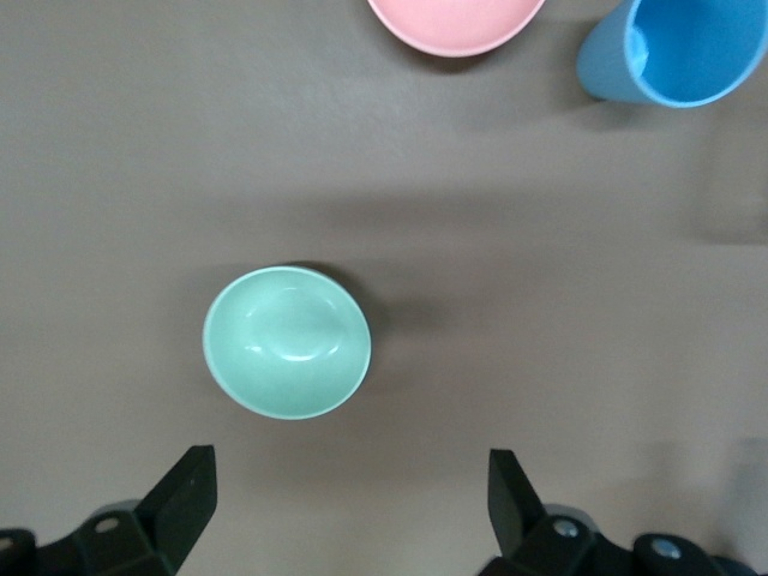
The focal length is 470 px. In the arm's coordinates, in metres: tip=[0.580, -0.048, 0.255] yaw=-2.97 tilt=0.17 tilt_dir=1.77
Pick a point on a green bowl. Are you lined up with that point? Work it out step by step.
Green bowl: pixel (288, 343)
Going straight down, the gripper lands at: (369, 275)
Gap right in the image ≈ -0.077 m
Gap up in the image ≈ -0.063 m
Image right, in the arm's axes = (cos(yaw), sin(yaw)) = (cos(-2.97), sin(-2.97)) = (-0.985, -0.171)
Image up, in the arm's axes = (-sin(yaw), cos(yaw)) = (0.171, -0.985)
Move = gap right × image right + gap up × image up = -0.077 × (-0.985, -0.171) + (-0.063) × (0.171, -0.985) = (0.065, 0.075) m
Target = tip + move = (0.580, -0.048) + (0.065, 0.075) = (0.645, 0.027) m
Distance to move = √(0.065² + 0.075²) = 0.099 m
Lined up (within 0.02 m)? 0.099 ≥ 0.02, so no
